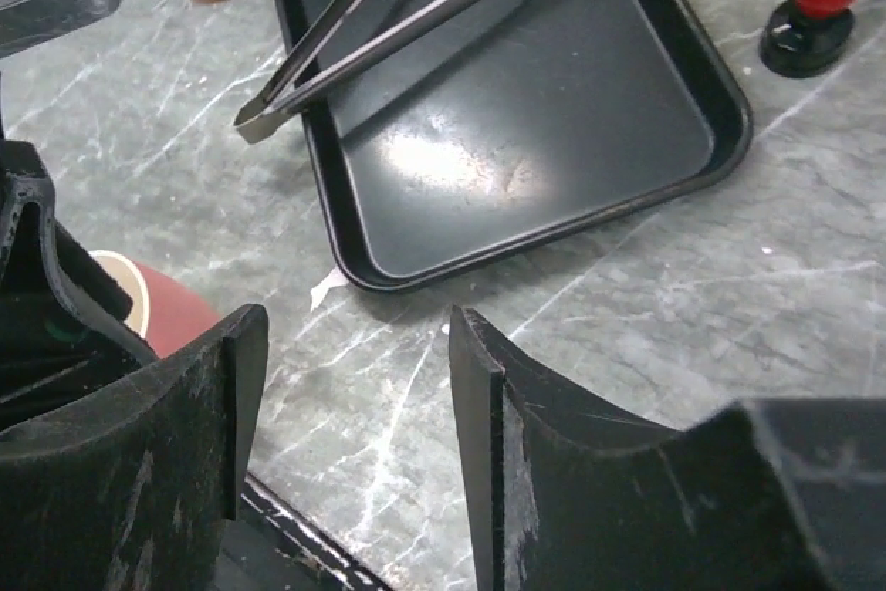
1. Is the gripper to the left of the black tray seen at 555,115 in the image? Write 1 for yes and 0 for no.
1
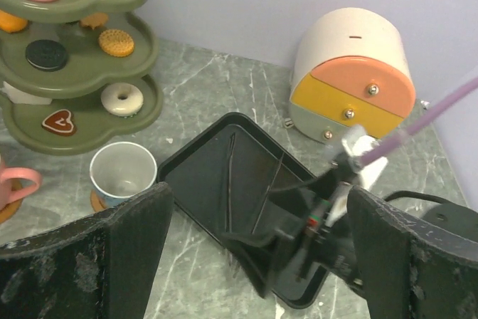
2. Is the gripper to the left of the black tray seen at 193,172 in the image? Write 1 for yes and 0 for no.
0
